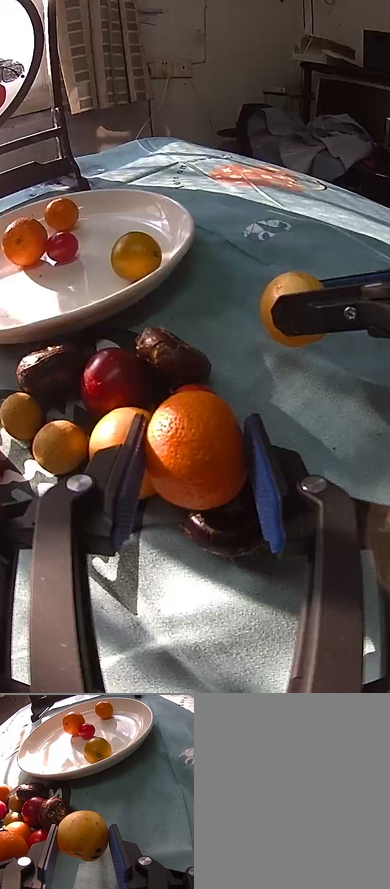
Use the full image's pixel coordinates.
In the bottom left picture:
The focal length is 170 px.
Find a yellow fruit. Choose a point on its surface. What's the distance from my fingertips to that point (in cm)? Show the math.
Where the fingertips would meet: pixel (86, 833), depth: about 12.9 cm
Yellow fruit: pixel (83, 835), depth: about 10.7 cm
Forward = object depth - fingertip depth = 10.7 - 12.9 = -2.2 cm
Right of the fingertips: about -0.2 cm
Down from the fingertips: about -0.5 cm
Straight-line distance = sqrt(forward^2 + right^2 + down^2) = sqrt((-2.2)^2 + (-0.2)^2 + (-0.5)^2) = 2.3 cm
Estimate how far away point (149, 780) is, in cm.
19.6
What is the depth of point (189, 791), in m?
0.159
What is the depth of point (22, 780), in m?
0.296
